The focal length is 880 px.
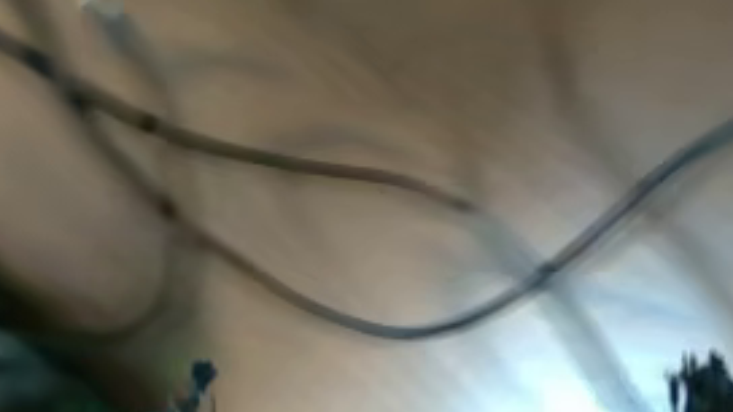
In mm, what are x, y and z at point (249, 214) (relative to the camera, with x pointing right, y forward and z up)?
(-58, 447, -3)

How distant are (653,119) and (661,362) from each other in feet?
0.30

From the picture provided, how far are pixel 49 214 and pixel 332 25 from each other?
0.752 ft

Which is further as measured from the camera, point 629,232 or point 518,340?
point 518,340

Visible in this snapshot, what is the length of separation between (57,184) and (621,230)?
345mm

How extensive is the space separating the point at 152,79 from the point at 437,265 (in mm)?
204

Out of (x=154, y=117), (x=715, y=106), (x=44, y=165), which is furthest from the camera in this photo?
(x=44, y=165)

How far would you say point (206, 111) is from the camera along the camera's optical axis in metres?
0.46

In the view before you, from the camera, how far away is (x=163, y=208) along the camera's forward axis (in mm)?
483

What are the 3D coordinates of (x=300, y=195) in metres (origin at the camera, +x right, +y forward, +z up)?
(-0.031, 0.429, 0.006)

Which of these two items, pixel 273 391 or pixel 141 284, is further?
pixel 141 284

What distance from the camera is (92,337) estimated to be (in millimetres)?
515

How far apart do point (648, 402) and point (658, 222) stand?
0.07m

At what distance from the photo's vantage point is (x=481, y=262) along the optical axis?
37.3cm

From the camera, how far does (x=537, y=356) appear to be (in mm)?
359

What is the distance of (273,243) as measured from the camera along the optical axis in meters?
0.44

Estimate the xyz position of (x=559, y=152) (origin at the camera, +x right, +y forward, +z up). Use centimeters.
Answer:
(7.9, 35.2, 2.2)

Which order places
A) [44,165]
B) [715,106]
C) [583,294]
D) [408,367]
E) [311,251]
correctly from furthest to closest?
[44,165]
[311,251]
[408,367]
[583,294]
[715,106]

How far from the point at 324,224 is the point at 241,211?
2.11 inches

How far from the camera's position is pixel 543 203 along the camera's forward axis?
357 millimetres

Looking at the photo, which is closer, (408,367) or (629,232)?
(629,232)

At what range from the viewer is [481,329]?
0.37m

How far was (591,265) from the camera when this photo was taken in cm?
34.5
